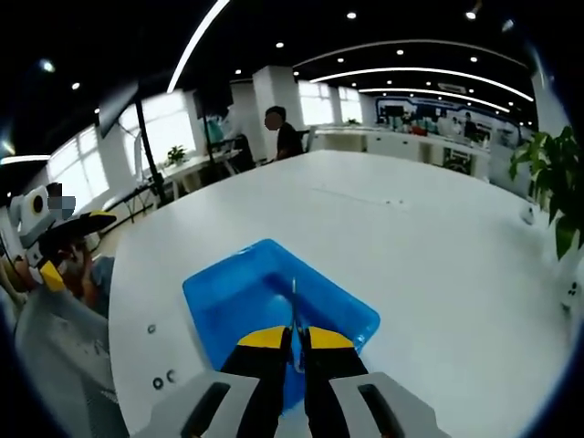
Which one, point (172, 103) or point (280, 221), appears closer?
point (280, 221)

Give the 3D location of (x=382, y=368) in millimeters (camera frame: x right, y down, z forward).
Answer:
(80, 123, 130)

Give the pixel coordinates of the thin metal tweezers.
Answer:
[294, 296]

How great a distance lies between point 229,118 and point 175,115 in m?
2.027

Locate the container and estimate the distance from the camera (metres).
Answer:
[242,292], 0.231 metres

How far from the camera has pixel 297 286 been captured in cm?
21.4

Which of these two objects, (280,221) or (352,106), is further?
(352,106)

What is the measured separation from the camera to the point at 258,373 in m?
0.056

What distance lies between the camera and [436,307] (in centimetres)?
16.8

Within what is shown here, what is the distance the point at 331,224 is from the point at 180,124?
14.267 feet

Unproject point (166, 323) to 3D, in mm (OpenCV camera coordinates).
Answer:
(-170, 120, 193)

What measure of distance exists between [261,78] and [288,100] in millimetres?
795

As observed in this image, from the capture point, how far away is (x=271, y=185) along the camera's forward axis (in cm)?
60.5

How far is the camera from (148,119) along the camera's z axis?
2539 mm

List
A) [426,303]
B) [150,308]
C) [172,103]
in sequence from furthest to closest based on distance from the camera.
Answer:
[172,103]
[150,308]
[426,303]

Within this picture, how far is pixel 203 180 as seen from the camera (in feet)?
8.171

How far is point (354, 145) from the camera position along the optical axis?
3.327 metres

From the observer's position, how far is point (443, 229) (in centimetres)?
28.7

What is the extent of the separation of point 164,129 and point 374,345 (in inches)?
176.71
